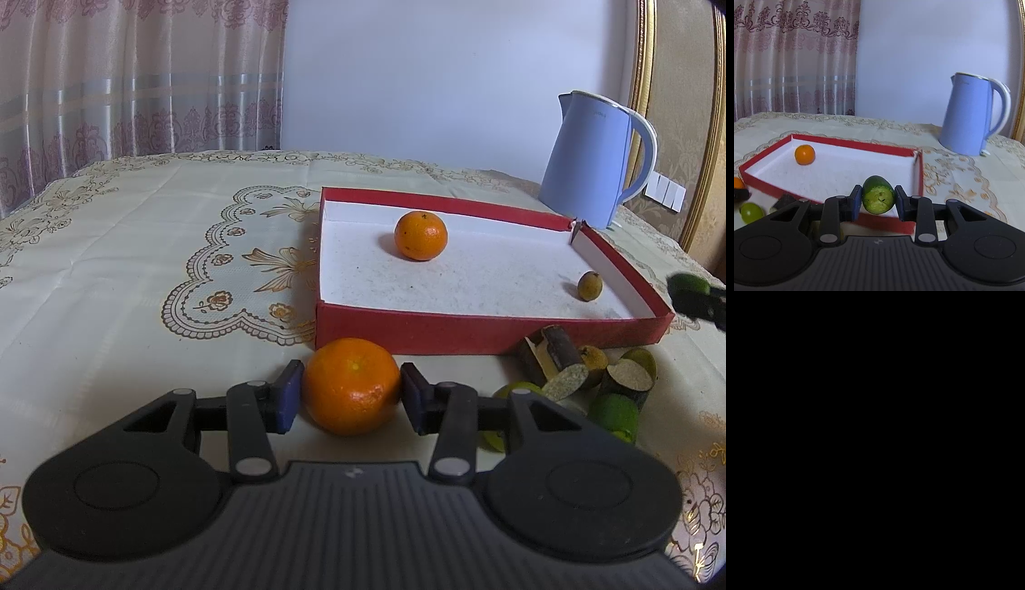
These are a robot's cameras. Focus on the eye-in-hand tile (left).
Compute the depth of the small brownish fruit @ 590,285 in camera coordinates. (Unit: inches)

Maybe 10.0in.

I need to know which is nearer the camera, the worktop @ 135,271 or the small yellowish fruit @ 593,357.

It looks like the small yellowish fruit is nearer.

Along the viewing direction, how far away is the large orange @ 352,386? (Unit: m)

I'd say 0.127m.

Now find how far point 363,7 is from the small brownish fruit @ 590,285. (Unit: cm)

Estimated: 117.5cm.

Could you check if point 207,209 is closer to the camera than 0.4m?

yep

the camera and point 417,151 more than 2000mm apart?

nope

